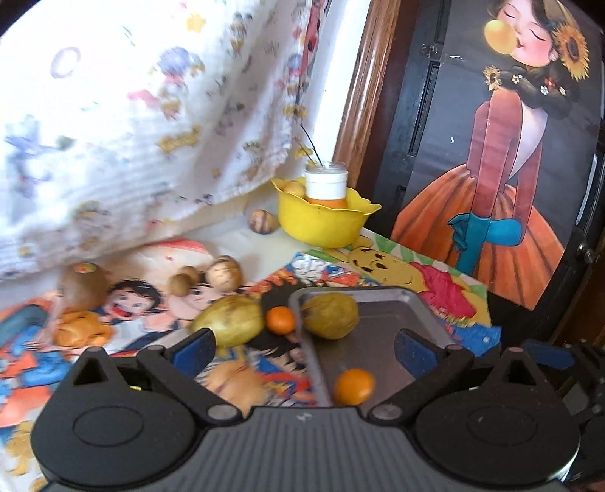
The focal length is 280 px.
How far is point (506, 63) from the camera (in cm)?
51.6
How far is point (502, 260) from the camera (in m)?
0.737
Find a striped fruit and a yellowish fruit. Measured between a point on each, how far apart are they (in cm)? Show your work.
Striped fruit: pixel (261, 223), depth ≈ 53.7 cm
Yellowish fruit: pixel (228, 320), depth ≈ 25.2 cm
Difference across the image ≈ 13.0 cm
Depth difference = 53.7 − 25.2 = 28.5 cm
Straight-line distance = √(difference across the image² + depth difference²) = √(13.0² + 28.5²) = 31.3 cm
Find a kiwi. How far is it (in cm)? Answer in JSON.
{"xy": [83, 282], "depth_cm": 23.4}
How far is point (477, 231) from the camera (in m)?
0.747
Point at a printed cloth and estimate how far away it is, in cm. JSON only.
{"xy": [131, 131], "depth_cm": 21.9}
